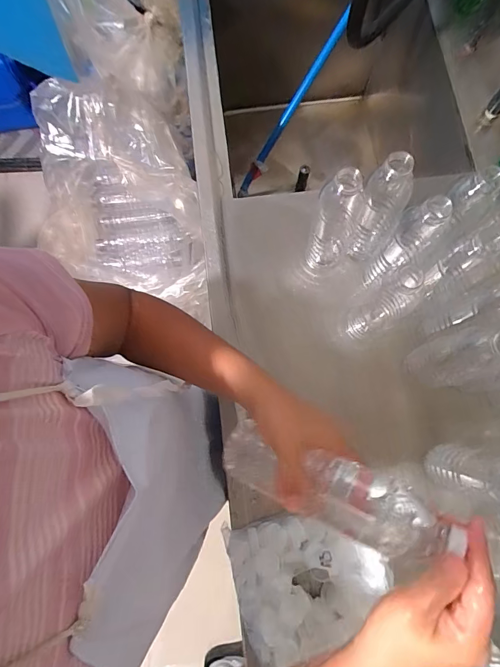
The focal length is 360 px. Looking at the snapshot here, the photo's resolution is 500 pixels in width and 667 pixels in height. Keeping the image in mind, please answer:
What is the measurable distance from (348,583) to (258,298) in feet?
1.364

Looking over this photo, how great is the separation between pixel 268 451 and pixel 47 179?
88.5 cm

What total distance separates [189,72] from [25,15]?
29.64 inches

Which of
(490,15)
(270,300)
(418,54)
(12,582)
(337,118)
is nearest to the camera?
(12,582)

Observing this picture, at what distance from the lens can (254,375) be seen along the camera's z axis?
1.204 ft

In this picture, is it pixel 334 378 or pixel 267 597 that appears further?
pixel 334 378

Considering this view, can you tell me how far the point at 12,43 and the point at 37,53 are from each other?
98 mm

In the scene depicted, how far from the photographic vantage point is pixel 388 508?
28.9 centimetres

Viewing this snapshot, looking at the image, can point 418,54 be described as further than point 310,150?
No

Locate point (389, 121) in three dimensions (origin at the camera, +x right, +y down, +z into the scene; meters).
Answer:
(0.426, -0.647, 1.094)

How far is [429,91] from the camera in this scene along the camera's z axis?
3.204 feet

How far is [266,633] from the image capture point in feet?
1.456

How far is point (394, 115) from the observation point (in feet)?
3.537

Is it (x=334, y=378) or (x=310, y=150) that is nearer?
(x=334, y=378)

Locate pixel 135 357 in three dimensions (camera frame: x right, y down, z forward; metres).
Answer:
(-0.134, 0.028, 0.421)

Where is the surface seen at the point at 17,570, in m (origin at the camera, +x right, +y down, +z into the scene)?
(-0.127, 0.129, 0.195)

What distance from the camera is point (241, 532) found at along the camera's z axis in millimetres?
490

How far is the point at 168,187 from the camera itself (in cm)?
78.8

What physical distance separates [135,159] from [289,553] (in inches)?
32.20

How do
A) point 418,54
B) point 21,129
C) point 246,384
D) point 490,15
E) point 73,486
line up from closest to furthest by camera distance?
point 73,486 → point 246,384 → point 490,15 → point 418,54 → point 21,129

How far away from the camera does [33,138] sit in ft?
5.810

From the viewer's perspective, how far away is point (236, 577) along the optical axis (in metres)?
0.470

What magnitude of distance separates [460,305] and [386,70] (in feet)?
2.914
